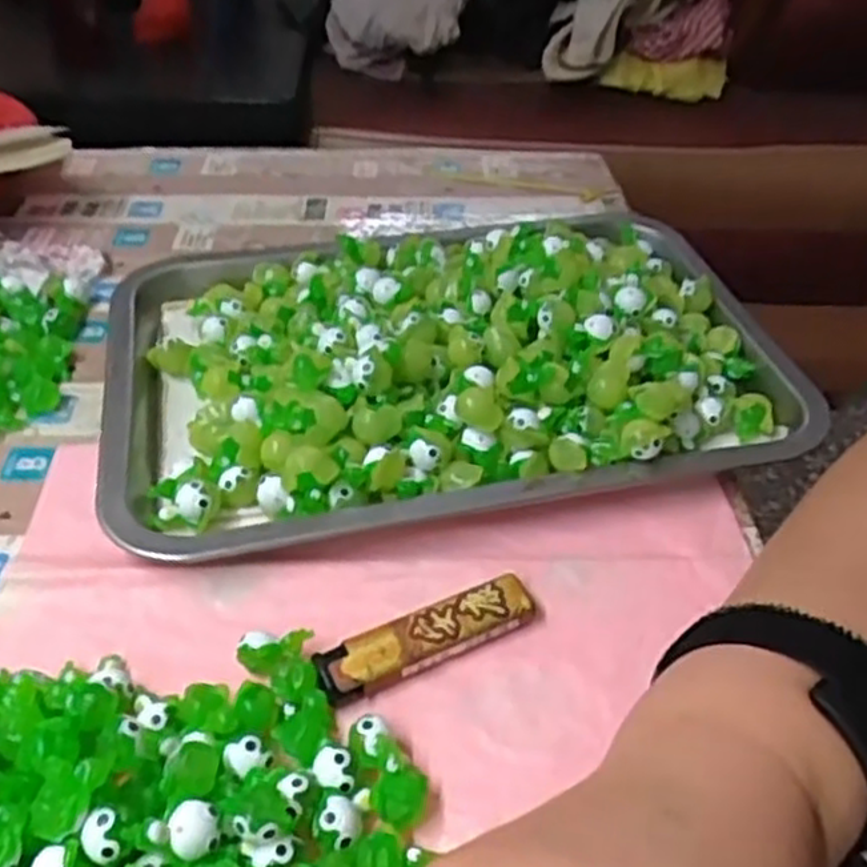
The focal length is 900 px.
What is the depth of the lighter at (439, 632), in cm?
31.9
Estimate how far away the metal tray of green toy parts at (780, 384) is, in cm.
42.3
